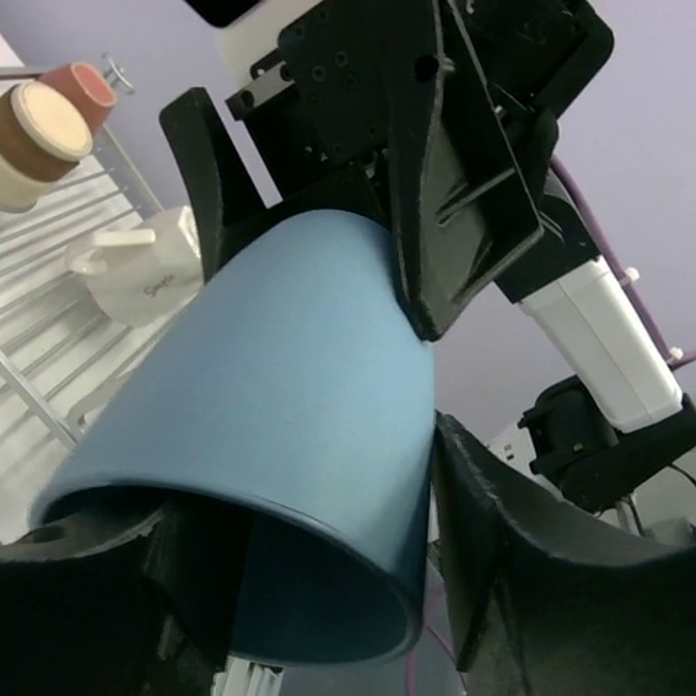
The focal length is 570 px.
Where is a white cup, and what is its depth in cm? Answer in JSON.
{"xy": [141, 271], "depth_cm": 49.4}
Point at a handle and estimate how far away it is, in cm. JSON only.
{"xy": [83, 260], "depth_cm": 49.4}
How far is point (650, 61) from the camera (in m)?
0.605
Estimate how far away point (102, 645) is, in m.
0.060
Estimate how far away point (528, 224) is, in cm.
18.8
